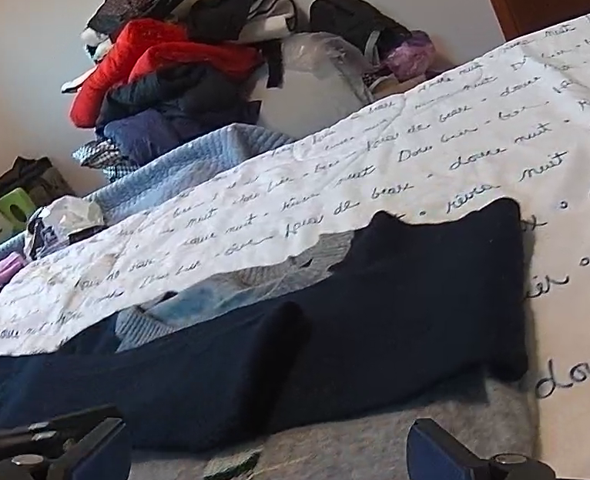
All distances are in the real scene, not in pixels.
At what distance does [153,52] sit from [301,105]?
1.811 feet

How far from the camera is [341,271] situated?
386mm

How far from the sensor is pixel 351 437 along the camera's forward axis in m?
0.251

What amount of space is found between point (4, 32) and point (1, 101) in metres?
0.382

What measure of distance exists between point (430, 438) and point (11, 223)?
2714mm

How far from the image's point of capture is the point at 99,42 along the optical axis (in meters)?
2.182

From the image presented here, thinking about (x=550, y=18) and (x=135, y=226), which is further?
(x=550, y=18)

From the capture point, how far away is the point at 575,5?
7.201 ft

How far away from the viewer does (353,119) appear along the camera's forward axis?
72.7 cm

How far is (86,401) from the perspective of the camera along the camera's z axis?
1.261 ft

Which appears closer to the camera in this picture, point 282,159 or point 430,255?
point 430,255

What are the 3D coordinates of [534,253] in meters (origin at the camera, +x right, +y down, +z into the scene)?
(0.135, 0.006, 0.307)

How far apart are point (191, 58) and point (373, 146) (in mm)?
1474

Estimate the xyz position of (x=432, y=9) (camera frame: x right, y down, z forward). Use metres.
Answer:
(0.600, -1.009, 2.326)

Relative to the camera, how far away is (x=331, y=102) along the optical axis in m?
2.030

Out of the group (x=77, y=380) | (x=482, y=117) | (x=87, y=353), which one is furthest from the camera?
(x=482, y=117)

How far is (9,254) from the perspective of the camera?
4.332ft

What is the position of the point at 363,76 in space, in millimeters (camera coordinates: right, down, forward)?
(262, -627, 2142)

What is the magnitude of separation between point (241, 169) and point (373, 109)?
194 millimetres

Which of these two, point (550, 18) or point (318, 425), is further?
point (550, 18)

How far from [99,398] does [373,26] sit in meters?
2.070

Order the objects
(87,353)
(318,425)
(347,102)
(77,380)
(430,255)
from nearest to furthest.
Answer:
(318,425), (430,255), (77,380), (87,353), (347,102)

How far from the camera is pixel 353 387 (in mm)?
277
